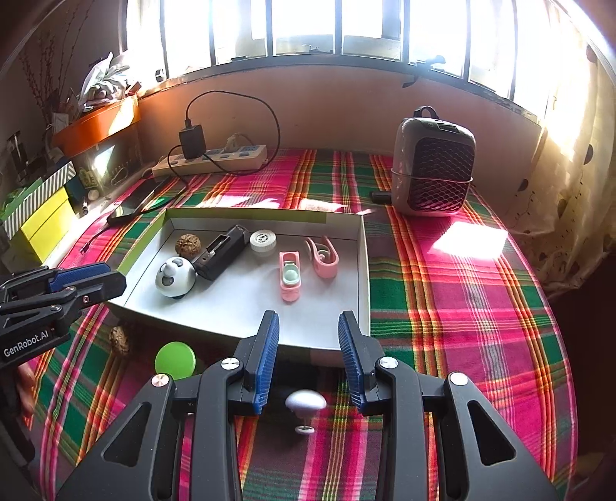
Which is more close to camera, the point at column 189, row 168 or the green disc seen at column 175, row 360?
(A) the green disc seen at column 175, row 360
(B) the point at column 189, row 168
A
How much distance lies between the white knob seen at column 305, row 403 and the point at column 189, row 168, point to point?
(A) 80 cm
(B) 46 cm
B
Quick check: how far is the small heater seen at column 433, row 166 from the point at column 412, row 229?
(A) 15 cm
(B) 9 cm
B
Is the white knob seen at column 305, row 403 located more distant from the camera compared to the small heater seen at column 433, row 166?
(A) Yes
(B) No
B
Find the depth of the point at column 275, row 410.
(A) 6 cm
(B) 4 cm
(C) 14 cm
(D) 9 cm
C
